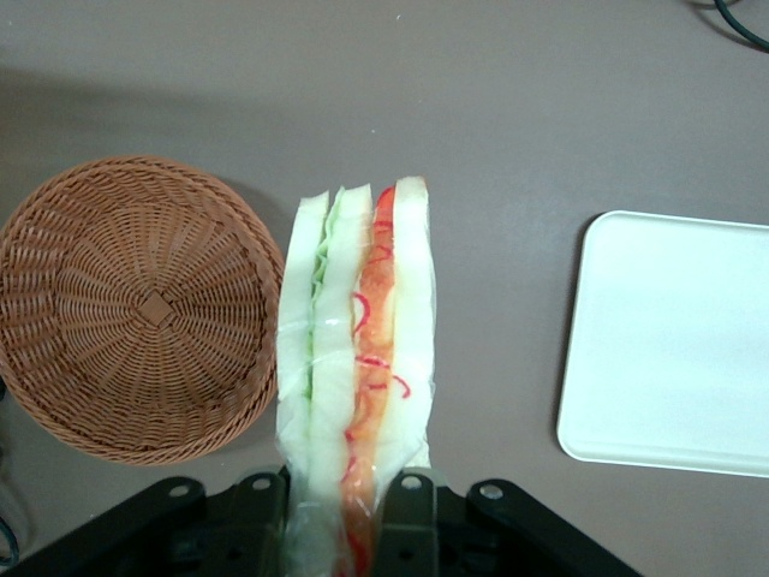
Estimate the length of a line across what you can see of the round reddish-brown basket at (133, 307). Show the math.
Real size ≈ 28.8 cm
Edge pixels: (141, 158), (141, 463)
Apparent size = 463 − 158 = 305 px
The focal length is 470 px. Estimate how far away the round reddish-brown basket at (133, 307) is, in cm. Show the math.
Depth = focal length × real size / apparent size = 470 × 28.8 / 305 = 44.4 cm
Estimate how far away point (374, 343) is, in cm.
12.8
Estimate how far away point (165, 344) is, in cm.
47.4
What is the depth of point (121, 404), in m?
0.483
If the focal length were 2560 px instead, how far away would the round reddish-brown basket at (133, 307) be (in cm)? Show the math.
Depth = focal length × real size / apparent size = 2560 × 28.8 / 305 = 241.7 cm
